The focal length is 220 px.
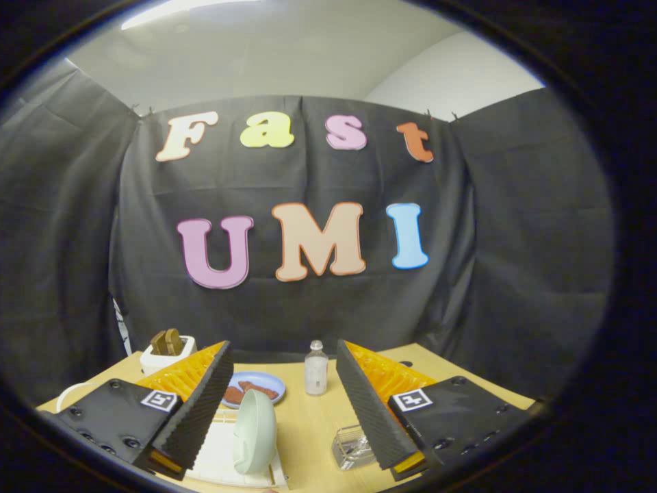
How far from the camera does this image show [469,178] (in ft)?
3.44

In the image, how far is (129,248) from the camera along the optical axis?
2.167 ft

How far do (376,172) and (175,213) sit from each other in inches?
35.60

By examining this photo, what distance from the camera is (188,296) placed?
29.21 inches

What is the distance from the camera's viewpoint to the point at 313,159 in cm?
91.7

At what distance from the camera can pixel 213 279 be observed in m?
0.78

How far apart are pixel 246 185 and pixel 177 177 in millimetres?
314

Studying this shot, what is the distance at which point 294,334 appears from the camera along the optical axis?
2.805 feet

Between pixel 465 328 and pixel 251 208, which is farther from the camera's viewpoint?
pixel 465 328

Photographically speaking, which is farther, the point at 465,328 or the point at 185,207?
the point at 465,328

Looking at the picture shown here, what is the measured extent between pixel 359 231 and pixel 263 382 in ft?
2.45

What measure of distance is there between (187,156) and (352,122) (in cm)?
81.6

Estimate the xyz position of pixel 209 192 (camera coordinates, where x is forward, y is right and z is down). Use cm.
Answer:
(78.8, -47.2, -26.0)

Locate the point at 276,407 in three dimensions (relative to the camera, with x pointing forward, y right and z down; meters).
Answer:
(0.427, -0.115, 0.479)

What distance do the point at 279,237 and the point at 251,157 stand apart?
0.41 meters

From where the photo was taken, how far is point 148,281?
0.68 metres

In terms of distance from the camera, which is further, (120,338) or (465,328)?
(465,328)

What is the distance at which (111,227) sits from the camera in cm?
62.5

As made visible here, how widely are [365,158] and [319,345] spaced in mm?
916

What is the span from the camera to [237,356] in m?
0.79

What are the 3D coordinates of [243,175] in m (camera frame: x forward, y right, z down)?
(0.831, -0.336, -0.340)
